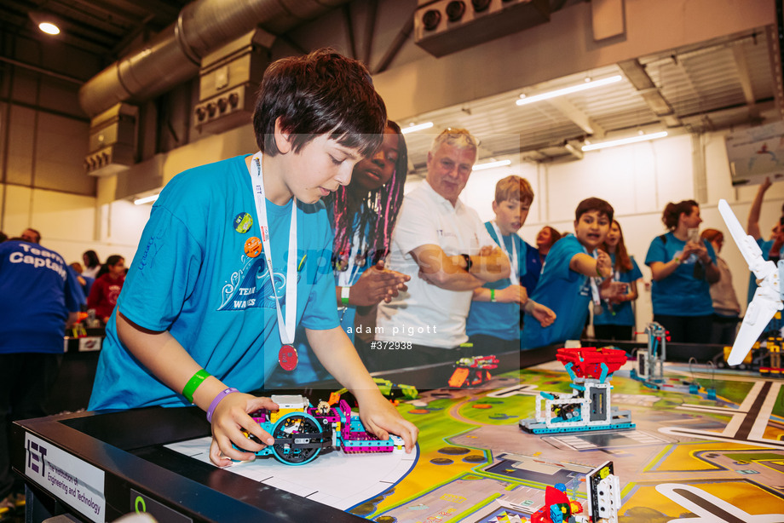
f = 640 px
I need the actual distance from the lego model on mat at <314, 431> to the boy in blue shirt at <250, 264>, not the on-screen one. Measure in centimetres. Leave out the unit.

35.1

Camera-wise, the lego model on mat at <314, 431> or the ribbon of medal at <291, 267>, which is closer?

lego model on mat

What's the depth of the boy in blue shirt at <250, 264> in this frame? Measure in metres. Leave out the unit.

1.172

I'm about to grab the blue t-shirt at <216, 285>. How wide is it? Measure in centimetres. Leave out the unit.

50.0

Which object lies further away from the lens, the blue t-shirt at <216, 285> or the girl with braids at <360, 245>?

girl with braids

